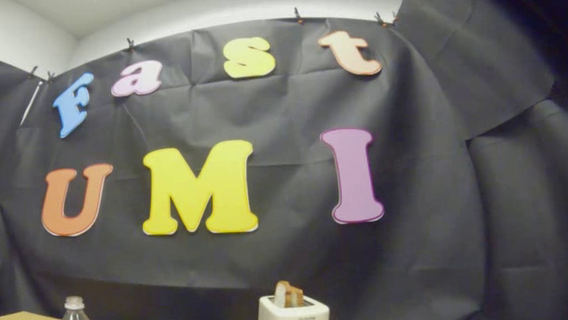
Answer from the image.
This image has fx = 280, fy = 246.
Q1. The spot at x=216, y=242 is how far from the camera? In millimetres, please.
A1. About 709 millimetres

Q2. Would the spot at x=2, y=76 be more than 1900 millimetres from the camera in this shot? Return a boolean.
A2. False

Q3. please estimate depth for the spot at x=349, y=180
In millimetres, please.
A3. About 751 millimetres

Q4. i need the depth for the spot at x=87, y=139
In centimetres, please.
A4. About 88.4 centimetres

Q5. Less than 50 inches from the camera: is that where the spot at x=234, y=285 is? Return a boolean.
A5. True

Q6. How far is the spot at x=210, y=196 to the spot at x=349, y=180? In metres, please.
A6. About 0.413 metres

